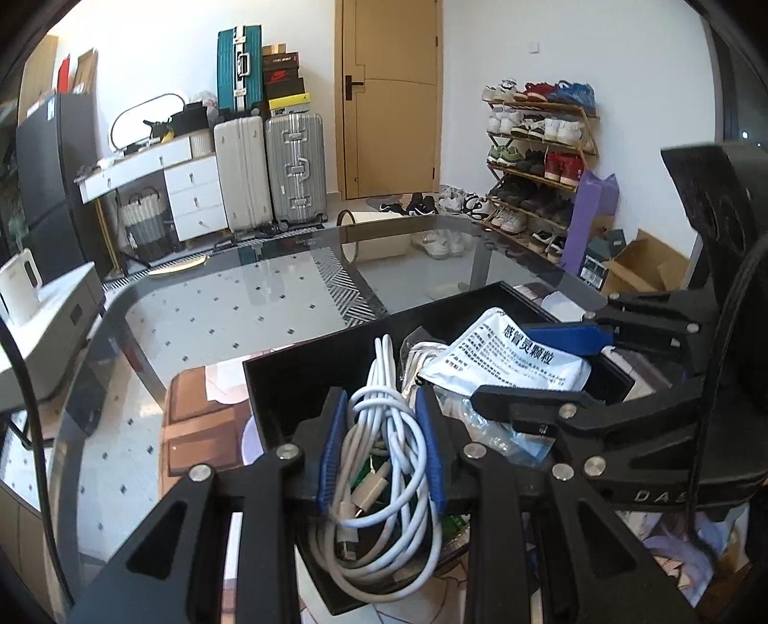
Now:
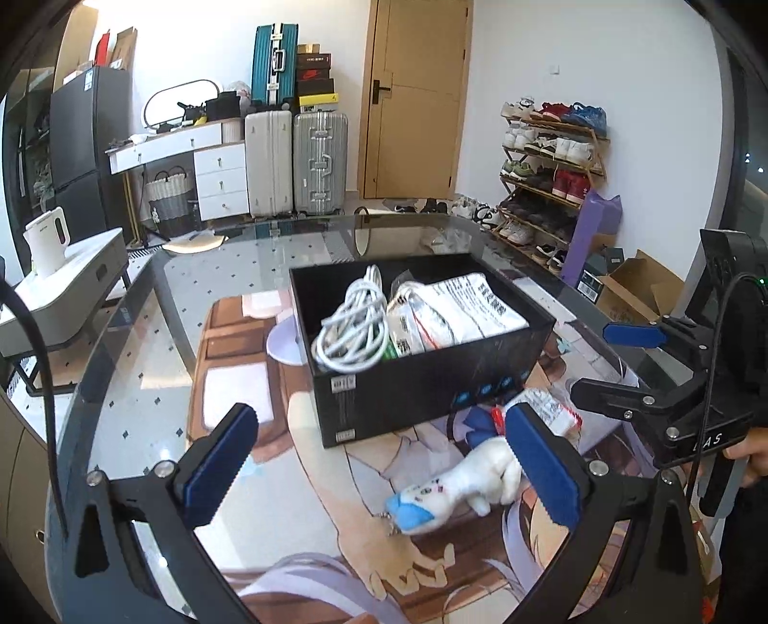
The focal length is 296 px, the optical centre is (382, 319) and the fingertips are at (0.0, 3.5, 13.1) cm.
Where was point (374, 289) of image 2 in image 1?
[394, 403]
